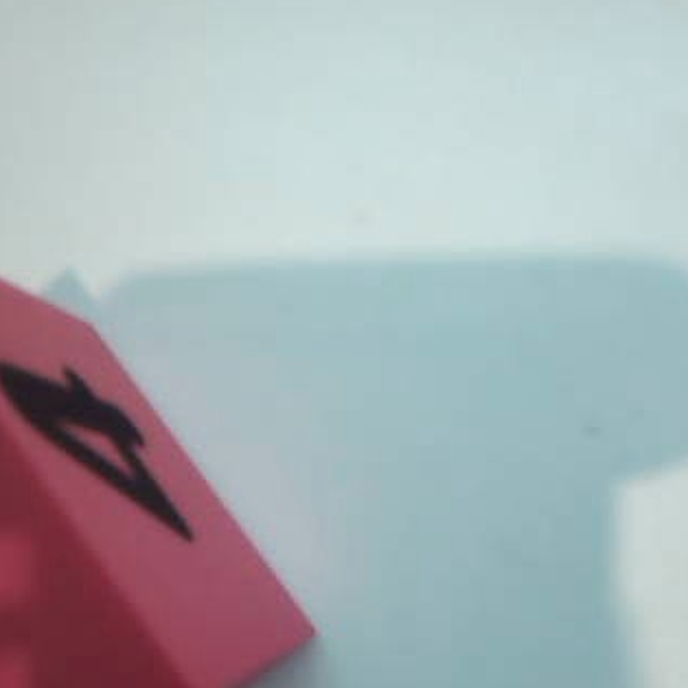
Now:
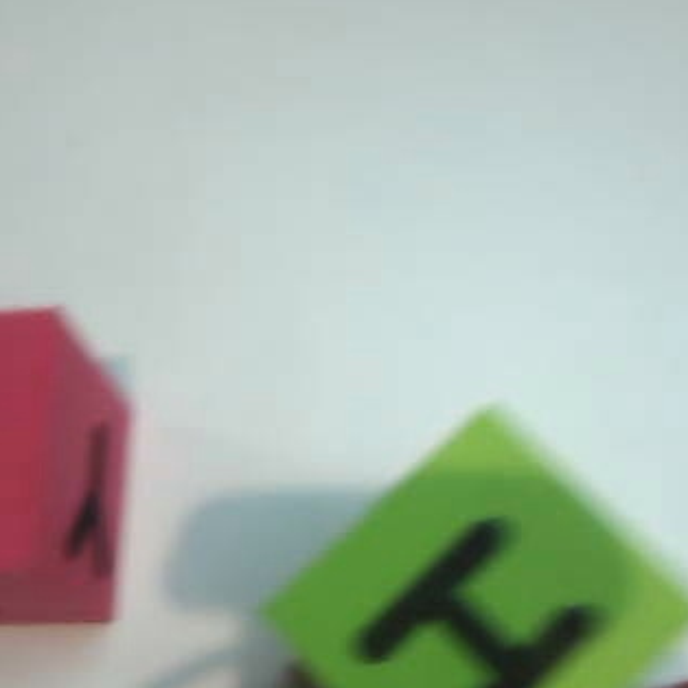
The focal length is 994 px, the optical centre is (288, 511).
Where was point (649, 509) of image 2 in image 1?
out of view
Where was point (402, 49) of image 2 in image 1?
out of view
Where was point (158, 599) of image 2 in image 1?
out of view
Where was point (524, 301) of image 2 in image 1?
out of view
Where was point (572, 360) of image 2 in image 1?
out of view
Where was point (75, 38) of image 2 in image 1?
out of view
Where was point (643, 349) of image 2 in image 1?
out of view
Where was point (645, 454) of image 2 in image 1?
out of view
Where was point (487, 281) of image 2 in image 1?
out of view
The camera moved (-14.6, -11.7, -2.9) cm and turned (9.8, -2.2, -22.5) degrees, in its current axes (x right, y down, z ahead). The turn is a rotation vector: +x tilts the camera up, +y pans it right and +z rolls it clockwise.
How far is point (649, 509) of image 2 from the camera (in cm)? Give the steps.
Same point in image 1: out of view, so can't triangulate
Depth ≈ 20.9 cm
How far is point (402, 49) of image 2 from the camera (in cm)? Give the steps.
Same point in image 1: out of view, so can't triangulate
Depth ≈ 24.6 cm
